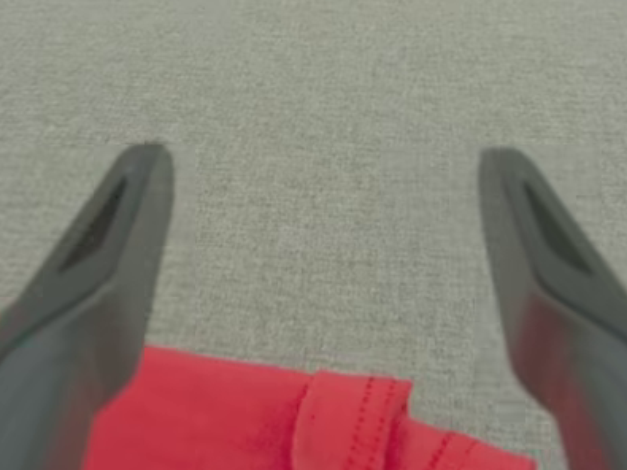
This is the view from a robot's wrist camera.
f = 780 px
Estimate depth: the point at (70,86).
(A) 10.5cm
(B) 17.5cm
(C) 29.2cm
C
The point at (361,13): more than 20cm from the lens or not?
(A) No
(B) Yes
B
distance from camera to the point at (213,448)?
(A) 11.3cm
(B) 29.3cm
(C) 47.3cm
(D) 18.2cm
D
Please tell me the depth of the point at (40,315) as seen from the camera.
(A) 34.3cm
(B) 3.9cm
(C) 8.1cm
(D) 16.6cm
C
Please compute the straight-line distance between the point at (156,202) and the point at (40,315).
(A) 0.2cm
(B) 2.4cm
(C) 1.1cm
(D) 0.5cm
B
